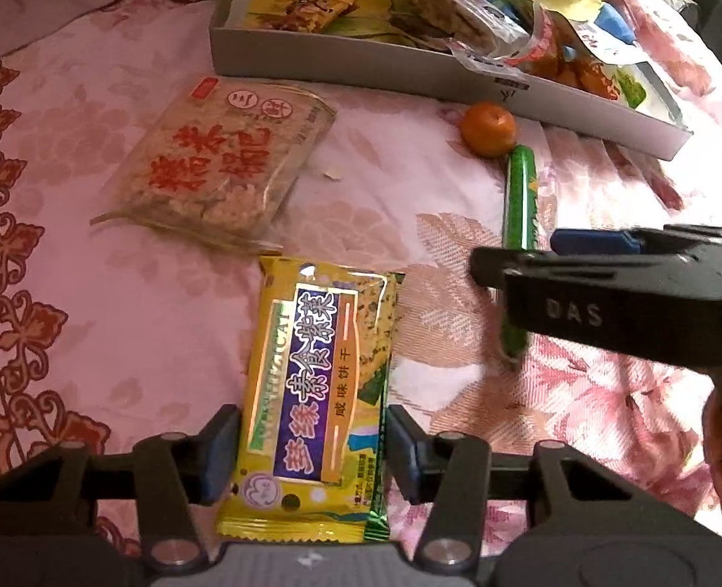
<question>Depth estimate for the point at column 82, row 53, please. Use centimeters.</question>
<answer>The point at column 82, row 53 sits about 24.0 cm away.</answer>
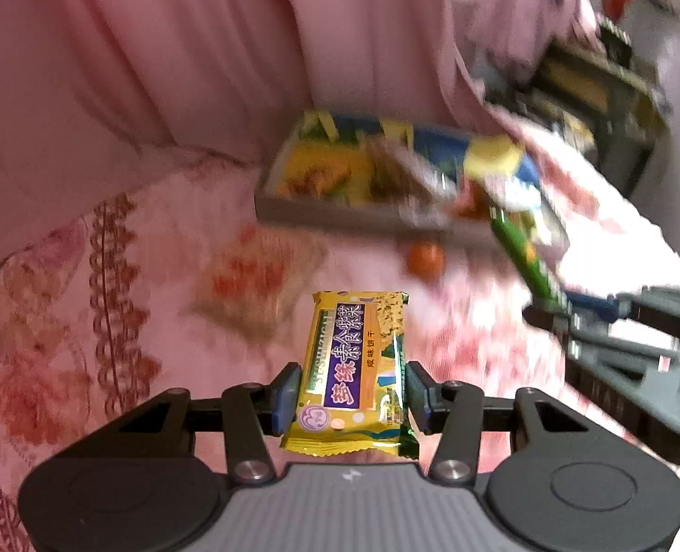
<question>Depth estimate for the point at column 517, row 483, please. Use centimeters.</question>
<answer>The point at column 517, row 483 sits about 4.9 cm away.</answer>
